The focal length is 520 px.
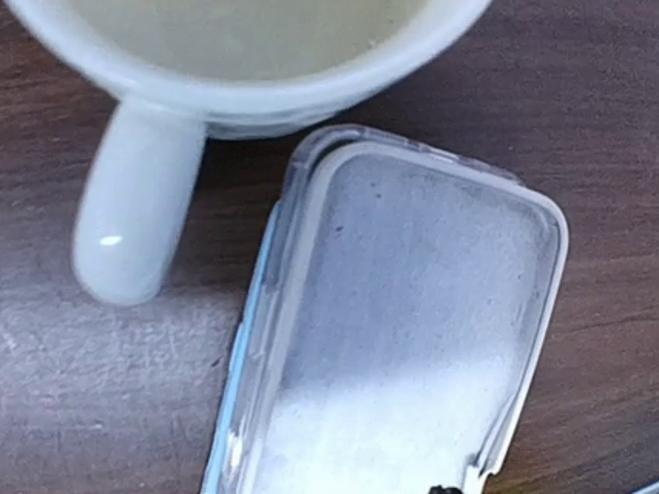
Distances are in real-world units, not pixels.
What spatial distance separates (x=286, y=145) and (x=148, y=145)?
81 millimetres

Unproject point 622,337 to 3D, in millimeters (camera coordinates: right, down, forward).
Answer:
(128, 40, 202)

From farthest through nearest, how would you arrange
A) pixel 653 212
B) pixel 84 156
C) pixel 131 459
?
pixel 653 212
pixel 131 459
pixel 84 156

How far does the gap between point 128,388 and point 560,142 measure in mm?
174

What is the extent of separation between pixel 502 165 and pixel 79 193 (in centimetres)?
13.9

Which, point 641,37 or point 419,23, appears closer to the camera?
point 419,23

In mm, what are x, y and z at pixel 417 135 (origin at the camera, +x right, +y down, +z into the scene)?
(28, -36, 165)

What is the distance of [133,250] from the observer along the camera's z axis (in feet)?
0.271

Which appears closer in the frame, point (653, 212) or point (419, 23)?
point (419, 23)

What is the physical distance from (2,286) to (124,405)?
5.7cm

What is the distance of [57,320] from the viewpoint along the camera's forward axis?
0.504 feet

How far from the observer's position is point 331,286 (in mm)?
148

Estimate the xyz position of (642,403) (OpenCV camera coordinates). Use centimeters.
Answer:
(15.2, 7.6, 21.5)

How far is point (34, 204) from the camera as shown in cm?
14.4

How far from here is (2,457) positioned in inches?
6.27

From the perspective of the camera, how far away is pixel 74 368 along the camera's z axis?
0.158m

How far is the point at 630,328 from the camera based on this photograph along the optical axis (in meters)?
0.202

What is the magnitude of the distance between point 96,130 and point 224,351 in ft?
0.266

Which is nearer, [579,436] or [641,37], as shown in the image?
[641,37]

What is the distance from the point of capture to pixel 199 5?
0.141 m

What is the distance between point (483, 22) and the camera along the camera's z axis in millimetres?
160

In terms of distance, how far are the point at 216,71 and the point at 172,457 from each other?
132mm

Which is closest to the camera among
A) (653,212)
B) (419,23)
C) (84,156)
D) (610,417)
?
(419,23)
